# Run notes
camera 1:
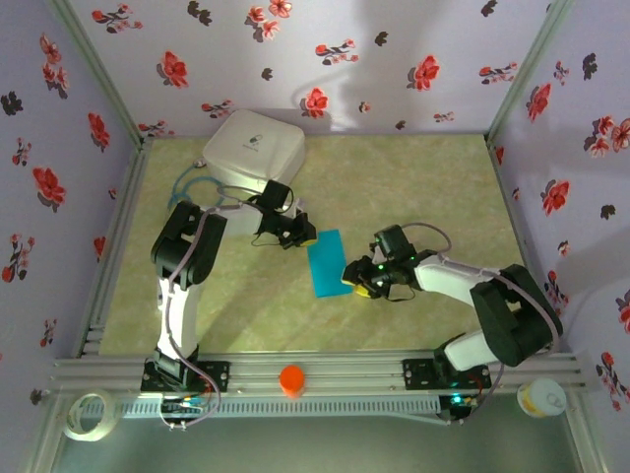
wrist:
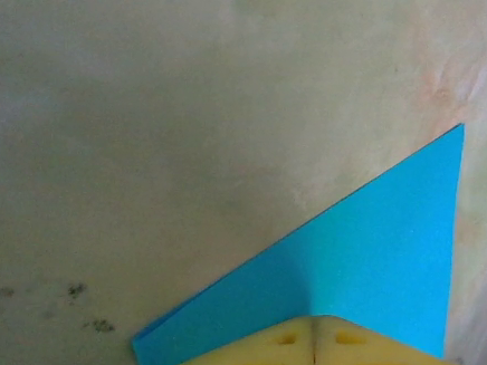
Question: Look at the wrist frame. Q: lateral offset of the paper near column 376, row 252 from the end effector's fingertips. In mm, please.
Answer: Right 15 millimeters

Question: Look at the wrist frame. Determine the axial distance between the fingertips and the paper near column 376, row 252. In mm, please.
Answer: ~16 millimeters

